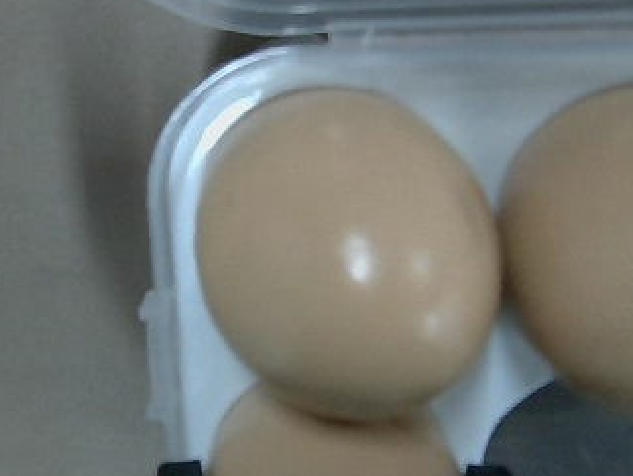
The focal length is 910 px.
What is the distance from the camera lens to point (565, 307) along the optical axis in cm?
12.1

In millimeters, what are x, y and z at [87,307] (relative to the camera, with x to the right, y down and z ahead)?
(-47, 14, 183)

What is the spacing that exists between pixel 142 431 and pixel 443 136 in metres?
0.099

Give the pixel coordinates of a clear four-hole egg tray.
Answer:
(183, 203)

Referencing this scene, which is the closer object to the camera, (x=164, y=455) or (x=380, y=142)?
(x=380, y=142)

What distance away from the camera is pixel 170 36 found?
0.542 feet

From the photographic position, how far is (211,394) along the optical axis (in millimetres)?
150

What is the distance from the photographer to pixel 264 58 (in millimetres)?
138

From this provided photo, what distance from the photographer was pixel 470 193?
12.5 centimetres

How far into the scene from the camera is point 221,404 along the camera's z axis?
0.490ft

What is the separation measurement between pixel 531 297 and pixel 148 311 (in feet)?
0.268

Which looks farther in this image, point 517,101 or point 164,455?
point 164,455

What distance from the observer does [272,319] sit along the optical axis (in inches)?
4.67

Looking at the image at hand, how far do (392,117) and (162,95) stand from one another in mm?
59

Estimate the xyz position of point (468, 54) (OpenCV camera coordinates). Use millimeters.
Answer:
(22, -27, 135)

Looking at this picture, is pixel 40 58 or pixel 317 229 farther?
pixel 40 58

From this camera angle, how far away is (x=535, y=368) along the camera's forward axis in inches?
5.97

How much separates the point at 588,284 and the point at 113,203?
95 mm
